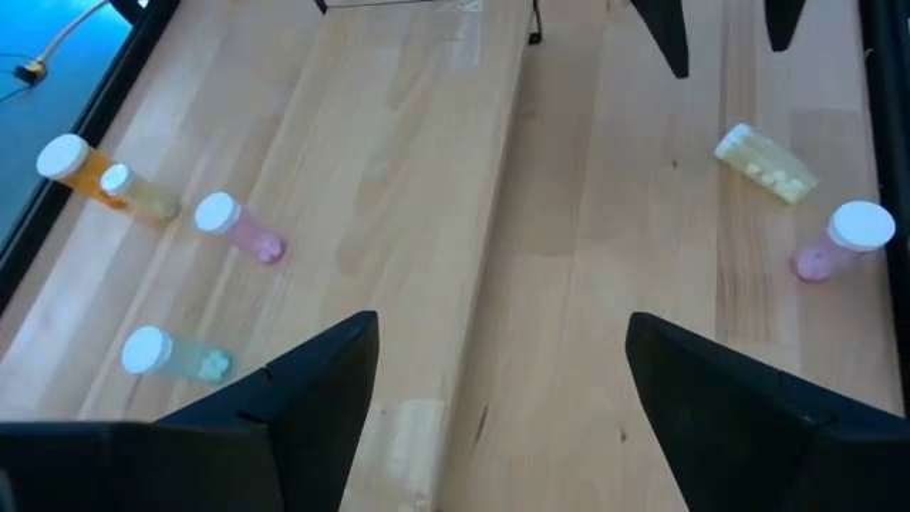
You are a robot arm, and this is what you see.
(1) If the small bottle located at (150, 199) started tipping sideways toward the white cap located at (860, 226), which side of the small bottle located at (150, 199), left or right as the camera sees it, would need a brace?
Solution: Right.
(2) If a tracker's offset is estimated x minus true x (rightward positive), and it put the estimate on the white cap located at (860, 226) when the truth was the small bottle located at (150, 199), is the offset positive or negative?
Solution: Positive.
(3) Hooking the pink bottle located at (225, 219) and towing it rightward across the picture would take it which way, away from the centre or toward the centre?
Solution: Toward the centre.
(4) If they were matching objects, which would take up more pixels in this wrist-camera shot, the pink bottle located at (225, 219) or the small bottle located at (150, 199)?
Solution: The pink bottle.
(5) If pixel size alone were used to judge real size, would that method overestimate or underestimate the white cap located at (860, 226) relative to the small bottle located at (150, 199)?
Solution: Overestimate.
